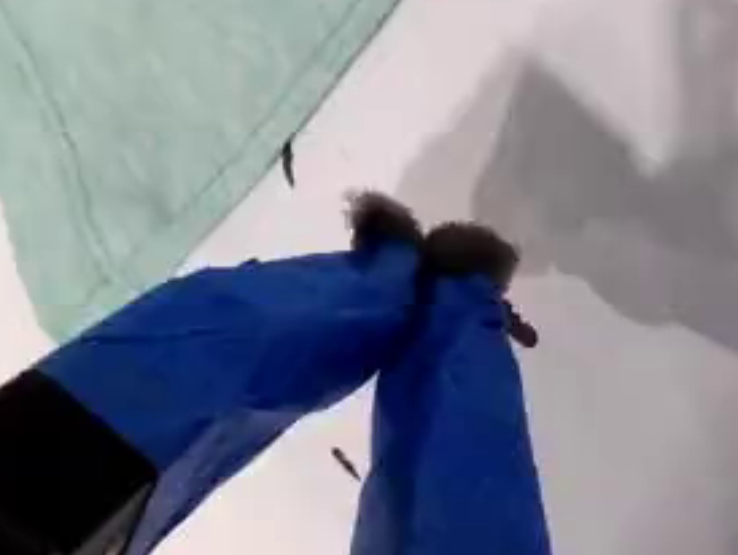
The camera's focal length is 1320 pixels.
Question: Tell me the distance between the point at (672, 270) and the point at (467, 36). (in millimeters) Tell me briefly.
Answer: Around 46mm, point to point.

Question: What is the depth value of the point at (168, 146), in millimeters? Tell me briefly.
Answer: It's about 237mm away.

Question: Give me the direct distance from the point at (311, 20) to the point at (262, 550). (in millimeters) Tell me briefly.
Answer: Close to 96mm.

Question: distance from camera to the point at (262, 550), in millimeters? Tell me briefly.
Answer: The point at (262, 550) sits about 241mm away.

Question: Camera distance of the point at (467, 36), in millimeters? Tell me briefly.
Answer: 194mm or so.

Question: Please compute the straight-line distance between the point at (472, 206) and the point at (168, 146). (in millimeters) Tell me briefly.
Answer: 66mm

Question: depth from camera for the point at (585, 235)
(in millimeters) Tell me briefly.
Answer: About 185mm.

